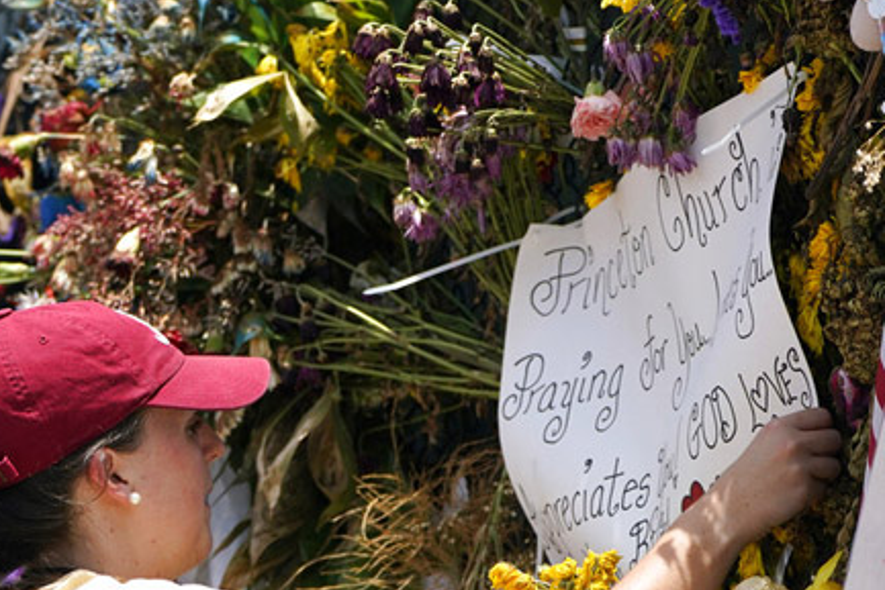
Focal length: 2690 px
**Question:** How far off is the red baseball cap @ x=72, y=386 from whoever took this picture, in m? Leave out the unit.
**Answer:** 2.03

**Question:** Please determine how far apart the red baseball cap @ x=72, y=386 and the white paper taped to fence @ x=650, y=341 are. Report lengths in m. Leave out the unit.
**Answer:** 0.46

